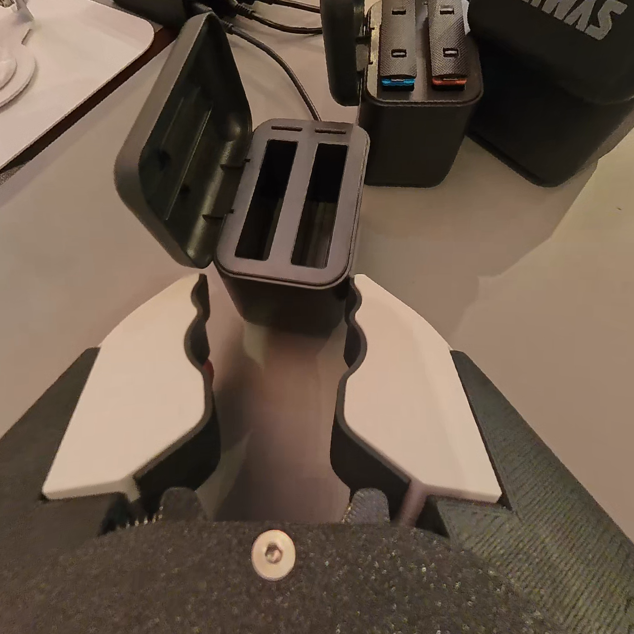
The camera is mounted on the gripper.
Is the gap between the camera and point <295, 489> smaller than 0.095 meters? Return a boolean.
false
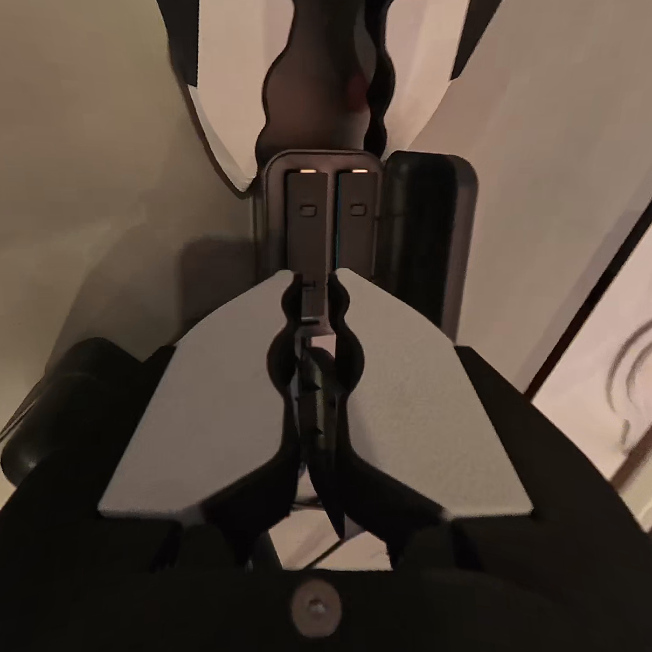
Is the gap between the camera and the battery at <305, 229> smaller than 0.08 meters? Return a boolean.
false
